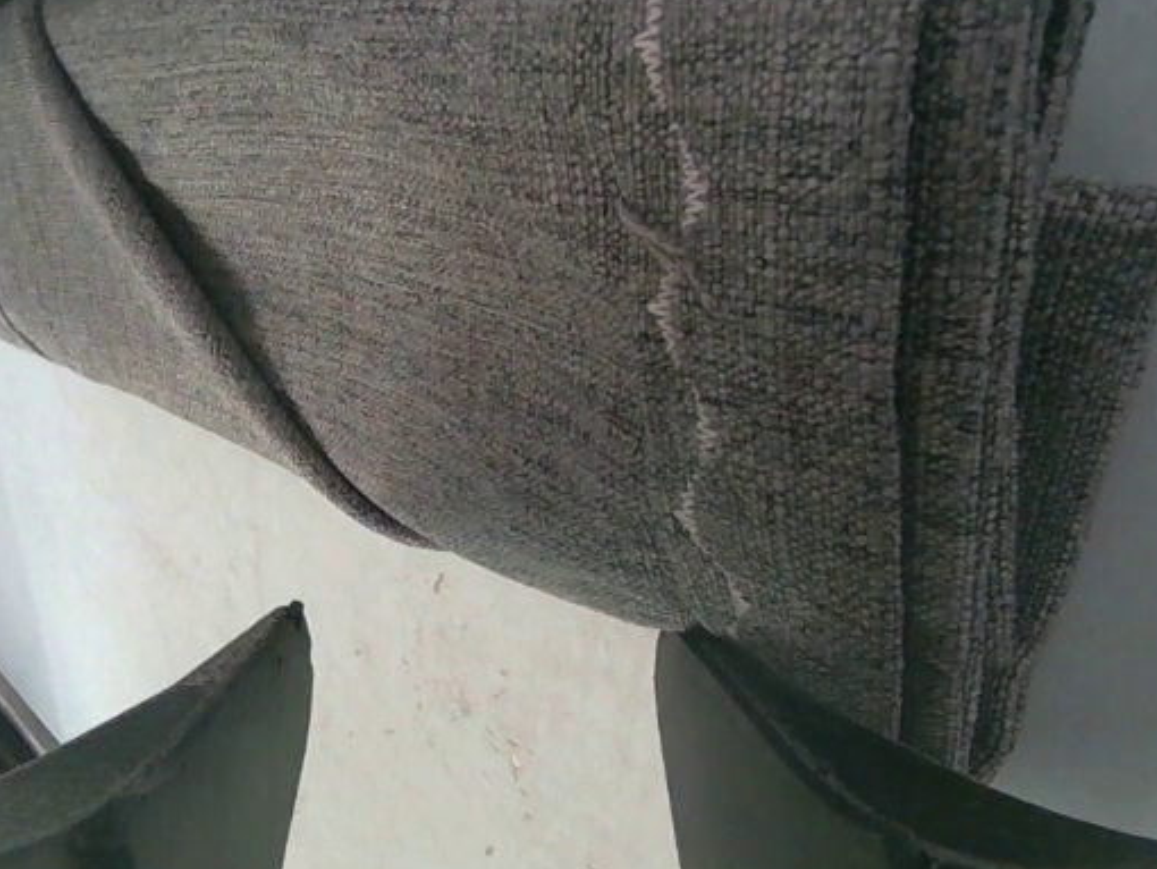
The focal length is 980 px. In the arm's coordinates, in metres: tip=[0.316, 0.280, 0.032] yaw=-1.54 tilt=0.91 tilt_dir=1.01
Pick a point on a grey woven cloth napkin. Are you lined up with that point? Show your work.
Grey woven cloth napkin: at (602, 252)
Going straight down, the gripper lands at: (527, 602)
Gap right in the picture: about 0.021 m
Gap up in the picture: about 0.058 m
Picture right, in the arm's axes = (cos(yaw), sin(yaw)) = (cos(-1.54), sin(-1.54)) = (0.031, -1.000)
Picture up, in the arm's axes = (-sin(yaw), cos(yaw)) = (1.000, 0.031)
Move = gap right * picture right + gap up * picture up = 0.021 * (0.031, -1.000) + 0.058 * (1.000, 0.031) = (0.059, -0.019) m
Target = tip + move = (0.316, 0.280) + (0.059, -0.019) = (0.375, 0.261) m
Length of the move = sqrt(0.059^2 + (-0.019)^2) = 0.062 m
Lined up (within 0.02 m)? 0.062 >= 0.02, so no
